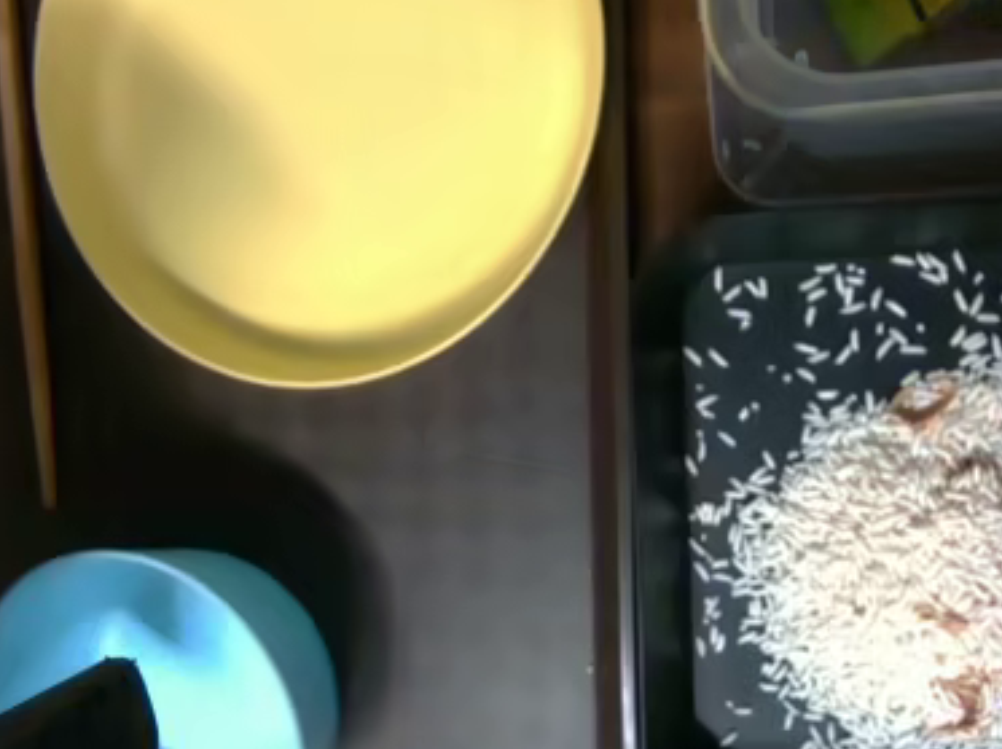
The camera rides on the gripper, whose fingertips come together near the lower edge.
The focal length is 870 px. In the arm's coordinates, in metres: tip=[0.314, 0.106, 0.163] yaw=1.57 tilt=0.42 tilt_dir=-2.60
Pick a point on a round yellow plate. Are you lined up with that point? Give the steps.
Round yellow plate: pixel (318, 95)
Where the gripper would land: (699, 492)
Gap right in the picture ≈ -0.121 m
Gap up in the picture ≈ 0.124 m
Picture right, in the arm's axes = (cos(yaw), sin(yaw)) = (cos(1.57), sin(1.57)) = (0.001, 1.000)
Picture up, in the arm's axes = (-sin(yaw), cos(yaw)) = (-1.000, 0.001)
Move = gap right × picture right + gap up × picture up = -0.121 × (0.001, 1.000) + 0.124 × (-1.000, 0.001) = (-0.124, -0.121) m
New position = tip + move = (0.314, 0.106) + (-0.124, -0.121) = (0.190, -0.015) m
Length of the move = √((-0.124)² + (-0.121)²) = 0.173 m
Lined up (within 0.02 m)? 0.173 ≥ 0.02, so no
